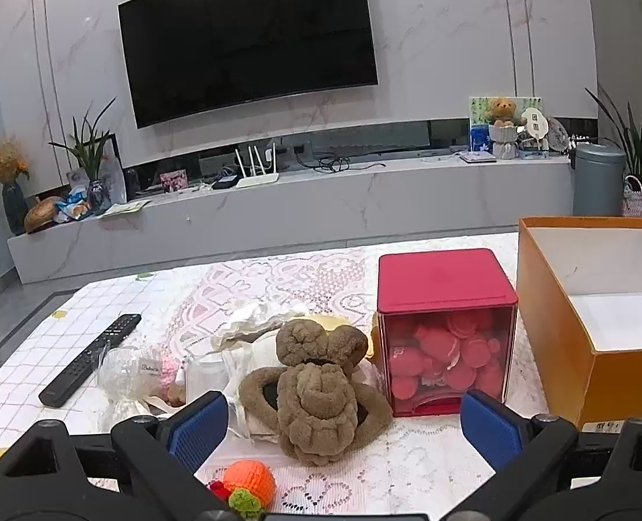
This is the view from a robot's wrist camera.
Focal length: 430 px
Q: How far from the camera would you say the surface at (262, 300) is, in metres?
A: I'd estimate 0.608 m.
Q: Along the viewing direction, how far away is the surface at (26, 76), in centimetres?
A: It's 188.2 cm away.
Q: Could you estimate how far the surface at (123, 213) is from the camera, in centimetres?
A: Close to 190.8 cm.
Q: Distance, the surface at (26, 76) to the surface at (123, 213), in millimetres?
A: Best guess: 1136 mm.
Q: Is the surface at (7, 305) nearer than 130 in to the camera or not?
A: yes
